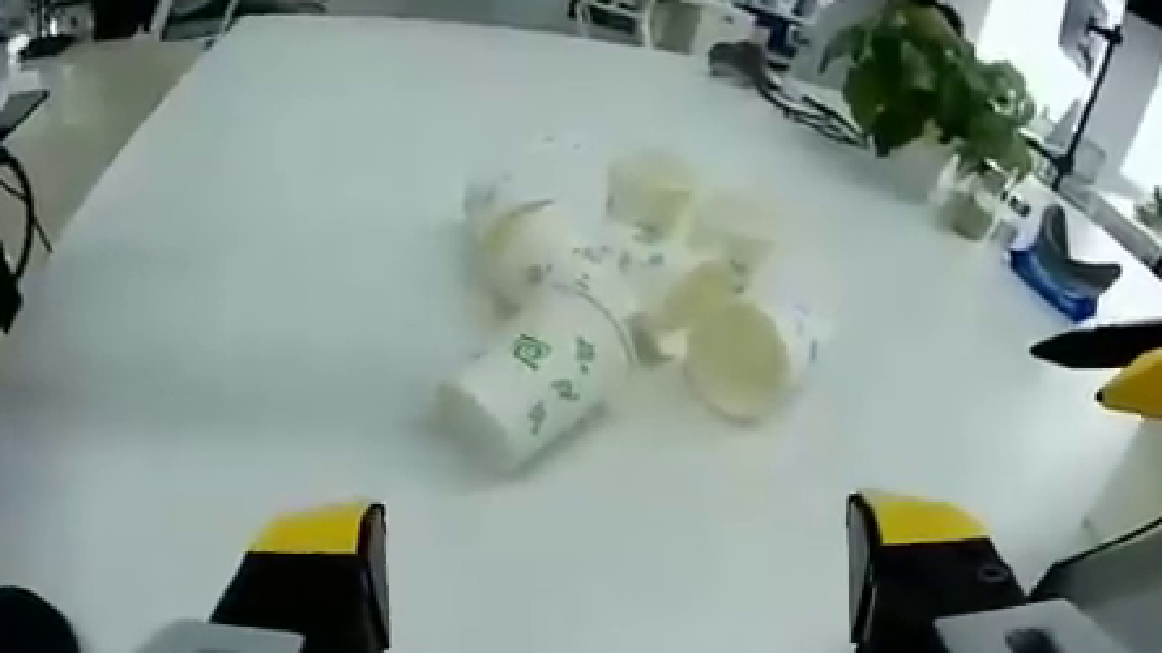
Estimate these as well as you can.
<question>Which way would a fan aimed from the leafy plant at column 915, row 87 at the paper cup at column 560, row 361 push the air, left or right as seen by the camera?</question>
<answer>left</answer>
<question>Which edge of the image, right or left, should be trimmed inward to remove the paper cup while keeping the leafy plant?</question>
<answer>left</answer>
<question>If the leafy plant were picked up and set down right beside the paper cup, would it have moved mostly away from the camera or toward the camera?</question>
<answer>toward the camera</answer>
